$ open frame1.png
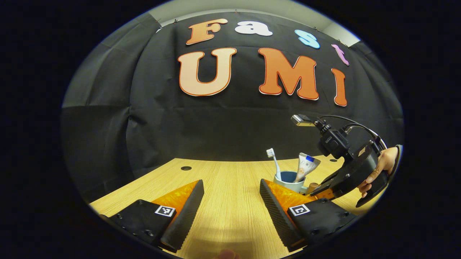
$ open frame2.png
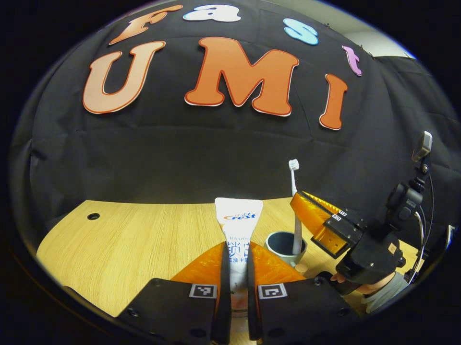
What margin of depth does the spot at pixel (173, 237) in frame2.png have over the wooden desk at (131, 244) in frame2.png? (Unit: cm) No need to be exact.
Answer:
7
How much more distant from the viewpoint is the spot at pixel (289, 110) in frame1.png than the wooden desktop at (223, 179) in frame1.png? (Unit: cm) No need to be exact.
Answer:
14
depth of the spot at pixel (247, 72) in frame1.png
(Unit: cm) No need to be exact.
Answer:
52
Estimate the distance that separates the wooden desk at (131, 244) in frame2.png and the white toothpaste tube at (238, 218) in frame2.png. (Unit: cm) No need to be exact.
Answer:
37
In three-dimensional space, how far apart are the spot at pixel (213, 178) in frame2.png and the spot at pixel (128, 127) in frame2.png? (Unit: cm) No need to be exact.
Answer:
39
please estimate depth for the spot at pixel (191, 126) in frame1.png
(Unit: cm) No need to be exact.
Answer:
60
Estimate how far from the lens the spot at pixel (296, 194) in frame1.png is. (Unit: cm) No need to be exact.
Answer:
9
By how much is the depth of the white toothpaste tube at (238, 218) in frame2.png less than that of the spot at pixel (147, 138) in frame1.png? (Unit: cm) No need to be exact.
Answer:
43
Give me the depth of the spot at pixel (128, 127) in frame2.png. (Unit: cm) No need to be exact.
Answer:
42
